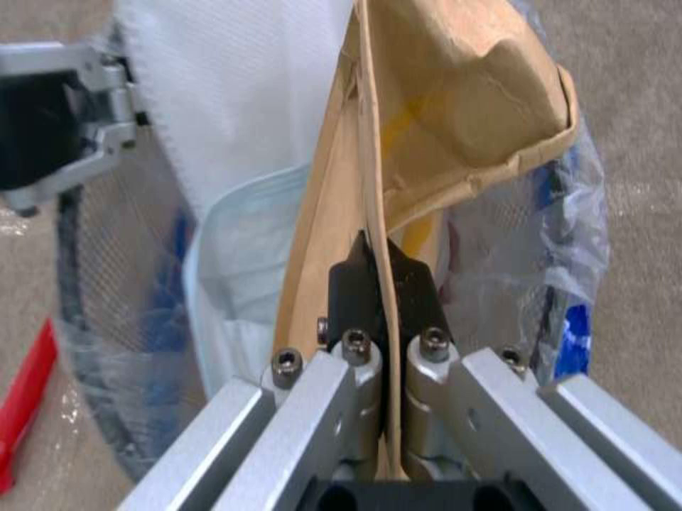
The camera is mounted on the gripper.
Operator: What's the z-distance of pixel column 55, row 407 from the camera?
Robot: Its depth is about 494mm.
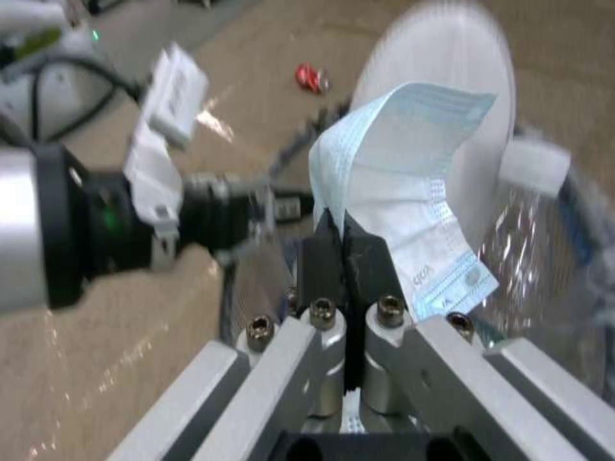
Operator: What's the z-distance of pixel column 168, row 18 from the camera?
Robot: Its depth is about 2155mm.
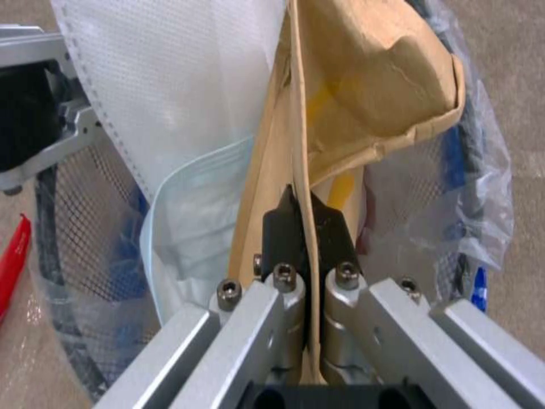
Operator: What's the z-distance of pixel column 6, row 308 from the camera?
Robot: Its depth is about 461mm.
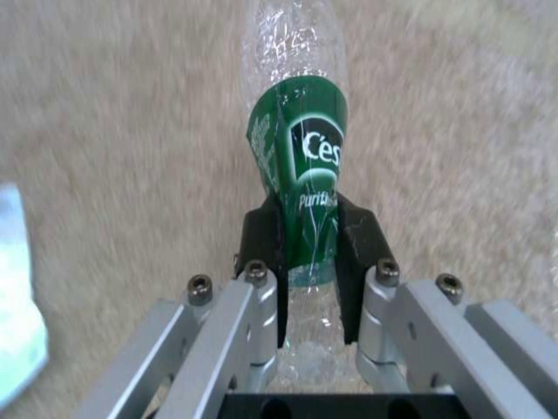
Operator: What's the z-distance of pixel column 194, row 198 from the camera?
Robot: Its depth is about 189mm.
